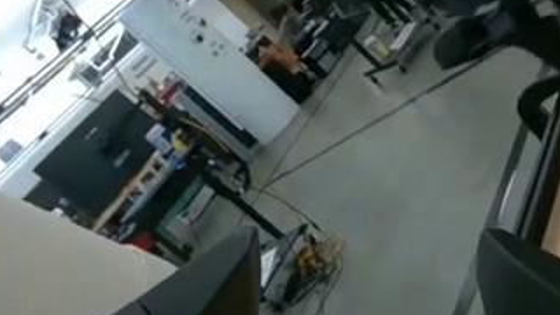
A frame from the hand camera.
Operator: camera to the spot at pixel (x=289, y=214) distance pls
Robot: 4.10 m or so.
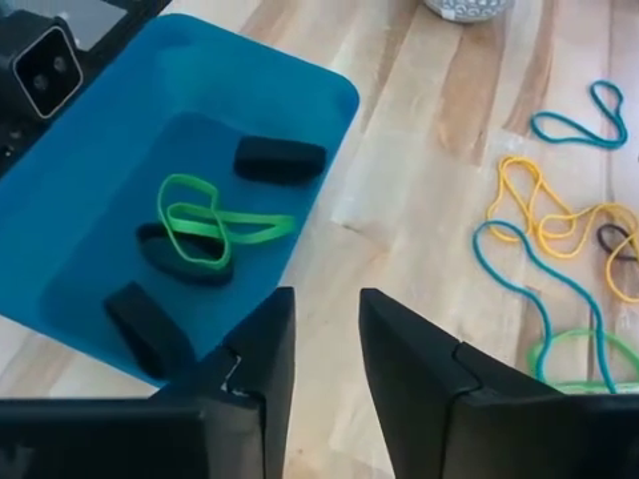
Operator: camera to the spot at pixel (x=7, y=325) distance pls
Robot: 0.21 m or so.
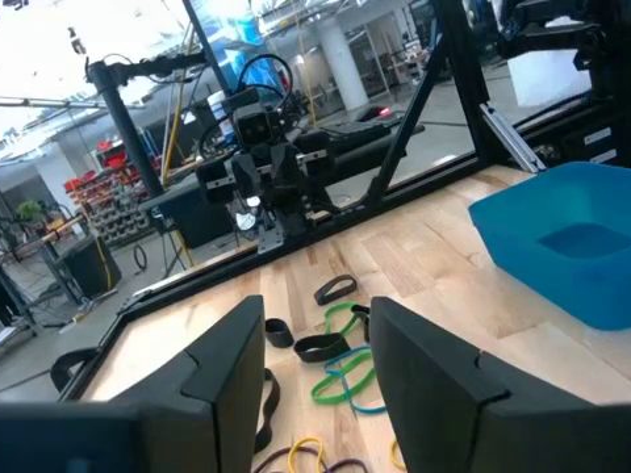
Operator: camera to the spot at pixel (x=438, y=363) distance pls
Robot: 0.07 m or so.
